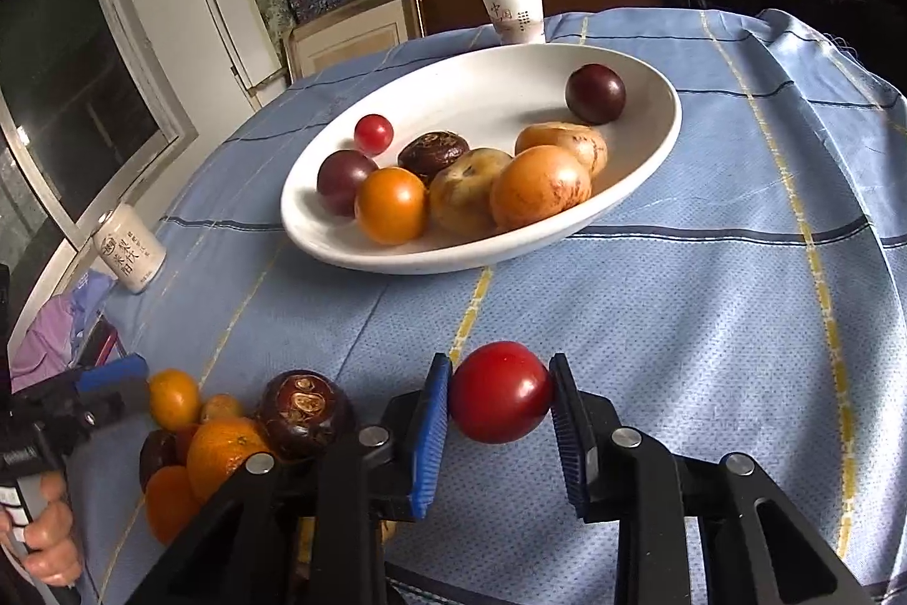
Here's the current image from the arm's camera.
Q: From this photo, how wide is the red tomato at x=500, y=393?
A: Roughly 32 mm
Q: What's farther from the viewpoint: the white plate at x=483, y=97 or the paper cup at x=514, y=4?
A: The paper cup
